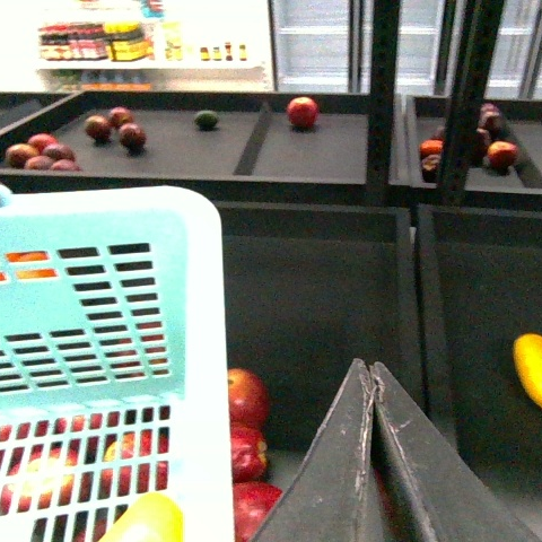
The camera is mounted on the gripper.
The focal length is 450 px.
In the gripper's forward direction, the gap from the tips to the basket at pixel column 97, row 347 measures 19.4cm.
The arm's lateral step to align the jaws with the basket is 18.7cm left.
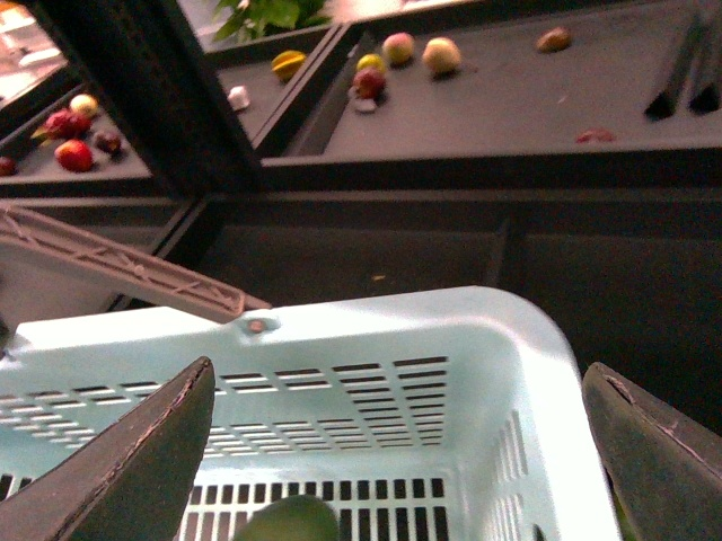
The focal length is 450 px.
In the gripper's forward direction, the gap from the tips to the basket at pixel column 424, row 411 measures 11.5cm.
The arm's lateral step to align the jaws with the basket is 3.0cm right.
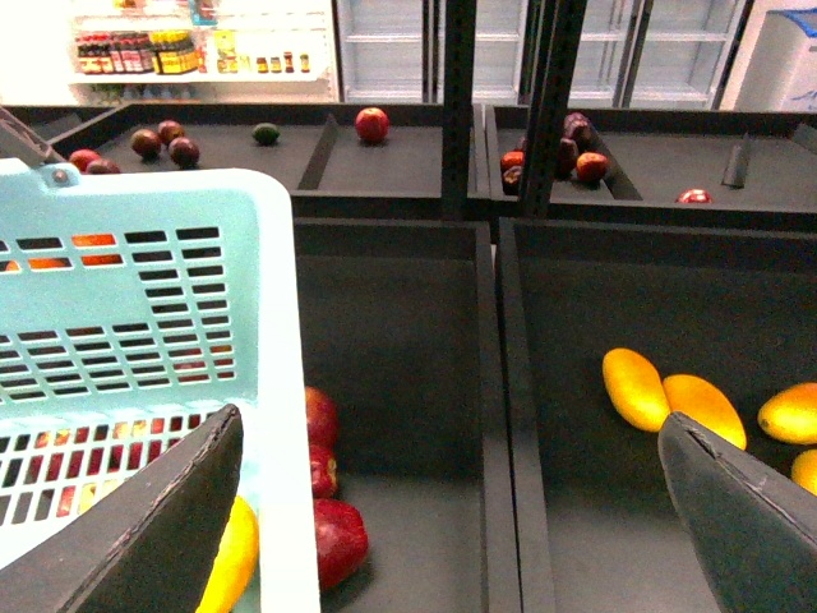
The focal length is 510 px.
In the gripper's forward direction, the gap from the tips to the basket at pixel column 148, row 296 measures 22.7cm.
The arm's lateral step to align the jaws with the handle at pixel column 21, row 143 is 21.5cm left.
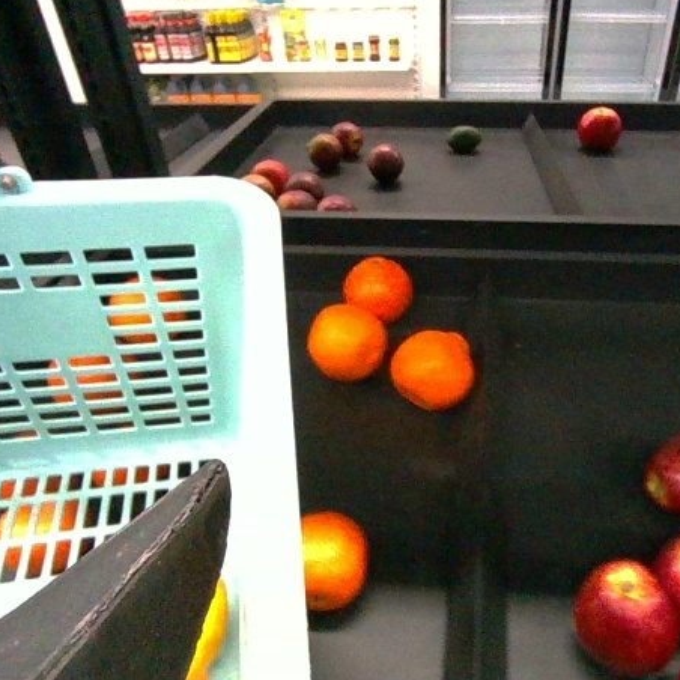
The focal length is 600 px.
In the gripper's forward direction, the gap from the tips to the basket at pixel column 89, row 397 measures 22.9cm.
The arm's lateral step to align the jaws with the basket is 21.8cm left.
